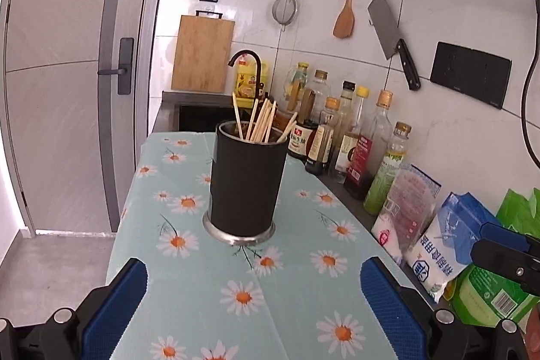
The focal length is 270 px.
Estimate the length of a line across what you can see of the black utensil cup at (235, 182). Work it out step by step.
Physical size: about 10.0 cm
Opposite edges: (211, 179), (278, 190)
Apparent size = sqrt((278 - 211)^2 + (190 - 179)^2) = 68 px
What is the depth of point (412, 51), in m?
0.454
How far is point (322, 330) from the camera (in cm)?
28.1
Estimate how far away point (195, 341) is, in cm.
24.6
